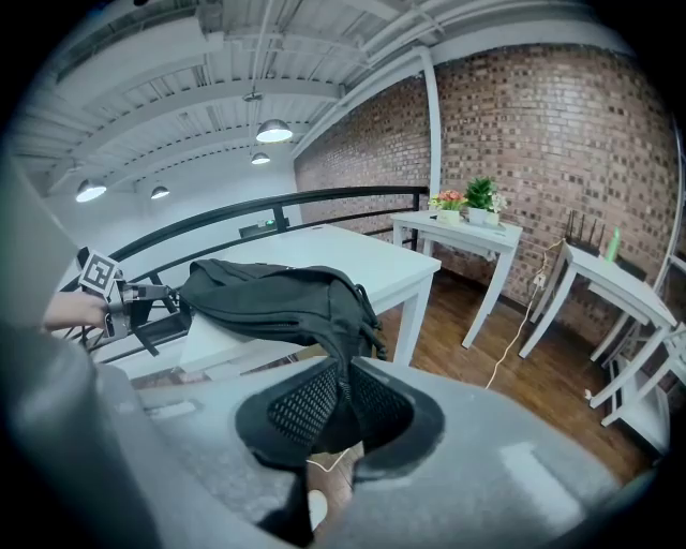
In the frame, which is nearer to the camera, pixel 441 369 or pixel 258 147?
pixel 441 369

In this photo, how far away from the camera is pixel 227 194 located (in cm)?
411.1

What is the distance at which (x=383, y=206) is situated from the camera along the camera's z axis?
2265mm

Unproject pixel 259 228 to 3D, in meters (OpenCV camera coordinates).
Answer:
(-2.929, -1.606, 5.134)

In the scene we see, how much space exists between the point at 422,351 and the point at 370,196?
7.549ft

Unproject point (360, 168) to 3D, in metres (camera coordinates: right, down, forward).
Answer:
(0.266, -1.751, 2.381)

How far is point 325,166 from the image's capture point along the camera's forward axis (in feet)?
10.875

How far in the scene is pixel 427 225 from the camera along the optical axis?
0.903m

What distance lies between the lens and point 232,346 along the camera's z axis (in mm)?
204

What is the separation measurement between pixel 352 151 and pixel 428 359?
3081mm

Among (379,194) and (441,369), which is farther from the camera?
(379,194)

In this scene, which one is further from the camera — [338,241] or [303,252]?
[338,241]

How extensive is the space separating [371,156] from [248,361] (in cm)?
272.1

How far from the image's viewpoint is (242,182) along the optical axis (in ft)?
13.874

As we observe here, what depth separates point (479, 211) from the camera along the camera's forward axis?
0.717m

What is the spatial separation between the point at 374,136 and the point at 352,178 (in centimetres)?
87.3

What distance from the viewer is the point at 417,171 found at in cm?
158.4

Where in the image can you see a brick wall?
(556, 139)
